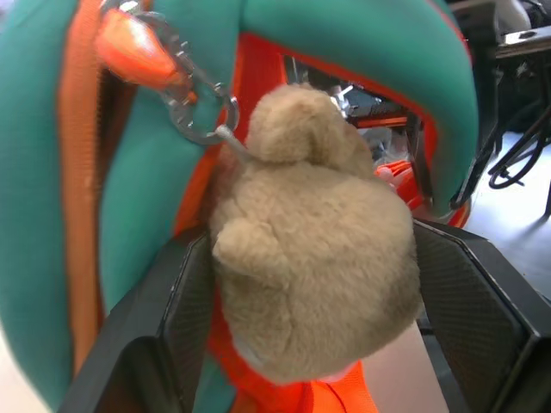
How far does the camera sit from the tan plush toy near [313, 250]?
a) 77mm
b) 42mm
a

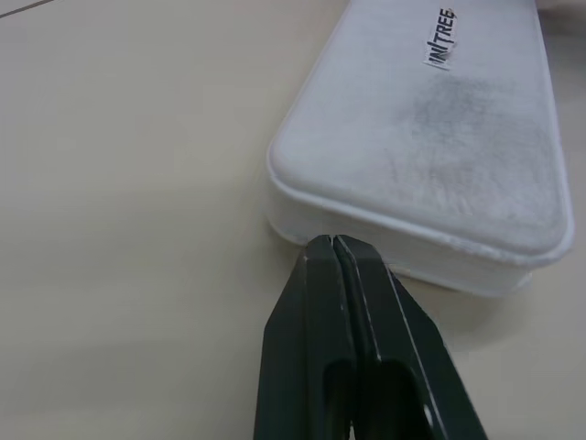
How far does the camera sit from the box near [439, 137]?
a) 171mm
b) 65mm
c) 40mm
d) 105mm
d

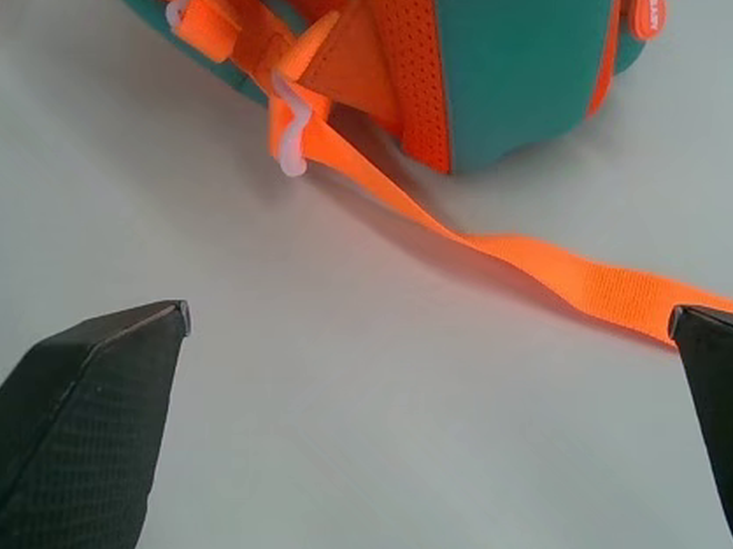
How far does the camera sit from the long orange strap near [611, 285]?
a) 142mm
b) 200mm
b

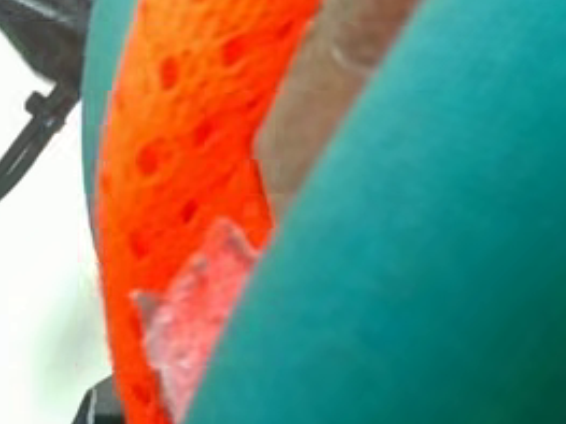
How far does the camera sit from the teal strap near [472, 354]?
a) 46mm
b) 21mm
a

